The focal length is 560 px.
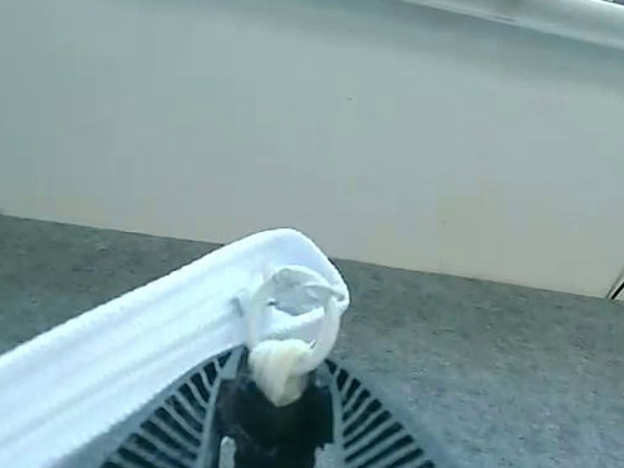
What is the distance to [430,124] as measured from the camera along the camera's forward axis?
488 mm

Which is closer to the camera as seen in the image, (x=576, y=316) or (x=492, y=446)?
(x=492, y=446)

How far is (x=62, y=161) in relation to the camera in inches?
19.30

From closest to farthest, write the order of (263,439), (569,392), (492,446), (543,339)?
(263,439), (492,446), (569,392), (543,339)

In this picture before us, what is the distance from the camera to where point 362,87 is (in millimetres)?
471

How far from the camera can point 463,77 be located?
1.538 ft

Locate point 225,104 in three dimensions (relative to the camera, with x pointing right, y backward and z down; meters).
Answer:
(-0.072, -0.474, -0.107)

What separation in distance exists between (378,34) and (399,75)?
0.037m

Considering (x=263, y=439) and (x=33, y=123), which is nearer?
(x=263, y=439)

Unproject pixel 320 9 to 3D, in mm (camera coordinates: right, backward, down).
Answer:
(7, -441, -172)

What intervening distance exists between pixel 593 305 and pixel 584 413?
0.171m

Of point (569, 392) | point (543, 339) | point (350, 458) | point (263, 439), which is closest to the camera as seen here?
point (350, 458)

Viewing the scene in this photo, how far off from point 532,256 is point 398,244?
135 mm

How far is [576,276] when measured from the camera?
57.2 centimetres

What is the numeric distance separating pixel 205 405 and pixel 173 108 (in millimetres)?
401

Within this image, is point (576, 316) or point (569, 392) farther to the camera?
point (576, 316)

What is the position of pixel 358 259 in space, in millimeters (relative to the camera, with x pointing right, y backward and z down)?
(45, -552, 25)

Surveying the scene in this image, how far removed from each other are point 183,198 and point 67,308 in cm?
14.8

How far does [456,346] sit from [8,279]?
35.2 cm

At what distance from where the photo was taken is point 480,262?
56.1cm

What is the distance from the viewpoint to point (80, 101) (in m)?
0.467

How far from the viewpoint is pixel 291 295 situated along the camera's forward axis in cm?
14.4

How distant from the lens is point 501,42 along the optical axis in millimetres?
456
